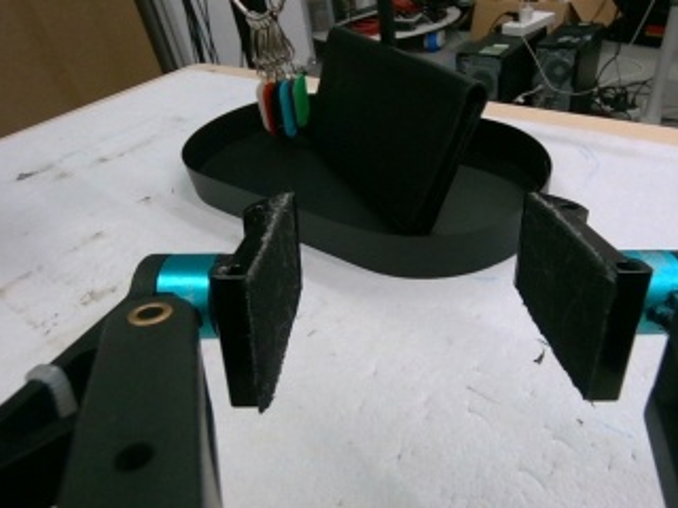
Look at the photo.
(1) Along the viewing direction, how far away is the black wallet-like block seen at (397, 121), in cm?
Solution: approx. 29.3 cm
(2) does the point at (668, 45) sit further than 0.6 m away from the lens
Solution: yep
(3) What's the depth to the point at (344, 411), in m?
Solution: approx. 0.200 m
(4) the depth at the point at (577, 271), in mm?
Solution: approx. 81 mm
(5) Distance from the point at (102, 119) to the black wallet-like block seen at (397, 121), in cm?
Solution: approx. 43.0 cm
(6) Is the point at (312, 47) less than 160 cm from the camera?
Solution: nope
